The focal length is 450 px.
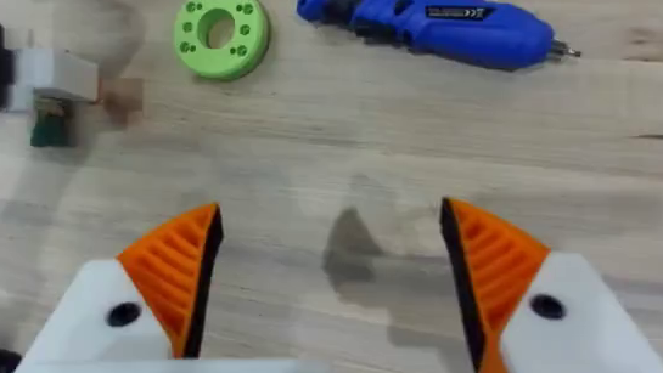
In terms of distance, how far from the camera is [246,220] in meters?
0.408

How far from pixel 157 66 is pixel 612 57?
1.323ft

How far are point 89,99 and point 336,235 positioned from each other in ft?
0.816

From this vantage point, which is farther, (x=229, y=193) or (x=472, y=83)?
(x=229, y=193)

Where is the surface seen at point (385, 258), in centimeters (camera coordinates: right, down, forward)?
(4.6, 6.1, 38.2)

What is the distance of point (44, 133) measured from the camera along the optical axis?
42.6 centimetres

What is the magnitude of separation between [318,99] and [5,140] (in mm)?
342

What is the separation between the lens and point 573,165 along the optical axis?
1.173 feet

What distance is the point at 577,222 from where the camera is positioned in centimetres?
35.5

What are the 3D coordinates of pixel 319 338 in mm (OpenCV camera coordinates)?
(-11, 133, 389)

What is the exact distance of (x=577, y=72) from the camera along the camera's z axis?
36.1 cm

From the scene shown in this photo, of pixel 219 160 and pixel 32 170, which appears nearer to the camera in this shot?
pixel 219 160

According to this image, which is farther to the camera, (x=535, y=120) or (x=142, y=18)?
(x=142, y=18)

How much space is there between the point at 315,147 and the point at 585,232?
23.0cm

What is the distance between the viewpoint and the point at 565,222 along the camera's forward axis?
0.356 metres

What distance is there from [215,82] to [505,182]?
27.6 centimetres

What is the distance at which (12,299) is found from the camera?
45.3 centimetres

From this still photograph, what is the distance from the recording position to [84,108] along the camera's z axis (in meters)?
0.448

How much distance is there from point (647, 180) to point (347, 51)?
0.263 metres

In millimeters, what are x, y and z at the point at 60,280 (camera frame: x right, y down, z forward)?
(-274, 95, 444)

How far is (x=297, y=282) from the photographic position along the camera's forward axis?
39.6cm
